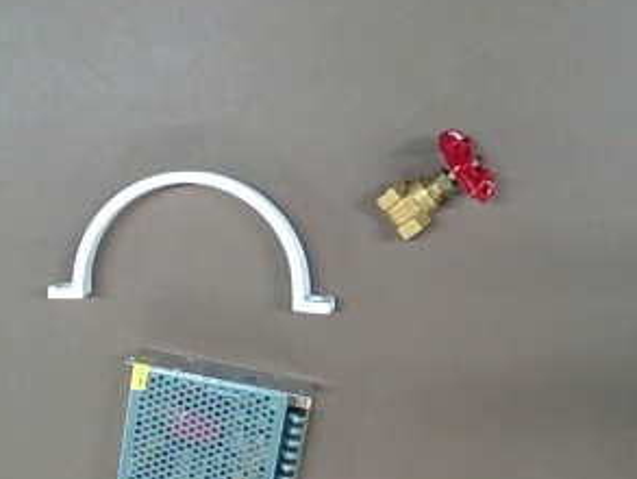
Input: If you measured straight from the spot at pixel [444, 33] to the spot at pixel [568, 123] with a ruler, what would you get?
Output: The Euclidean distance from the spot at pixel [444, 33] to the spot at pixel [568, 123] measures 10.1 centimeters.
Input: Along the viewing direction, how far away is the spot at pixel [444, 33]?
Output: The spot at pixel [444, 33] sits 57.2 centimeters from the camera.
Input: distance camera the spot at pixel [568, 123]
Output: The depth of the spot at pixel [568, 123] is 57.5 centimeters.
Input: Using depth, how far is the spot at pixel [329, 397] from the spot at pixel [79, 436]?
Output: The distance of the spot at pixel [329, 397] from the spot at pixel [79, 436] is about 19.0 centimeters.
